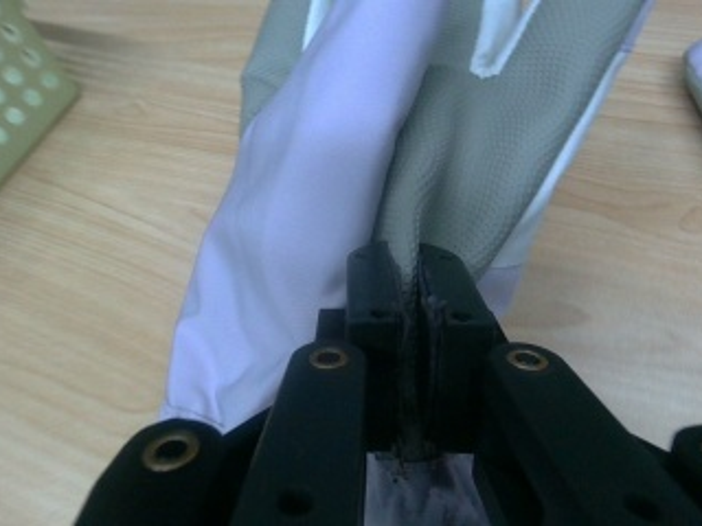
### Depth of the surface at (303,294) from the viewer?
10.5 centimetres

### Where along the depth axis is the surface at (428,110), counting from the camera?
10.0 centimetres

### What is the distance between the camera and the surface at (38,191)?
26.6 centimetres

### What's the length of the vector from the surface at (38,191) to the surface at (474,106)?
26.2 centimetres

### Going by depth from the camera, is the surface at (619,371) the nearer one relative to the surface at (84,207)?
Yes

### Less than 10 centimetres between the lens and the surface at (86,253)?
No

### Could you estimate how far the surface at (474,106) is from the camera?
9.9 centimetres

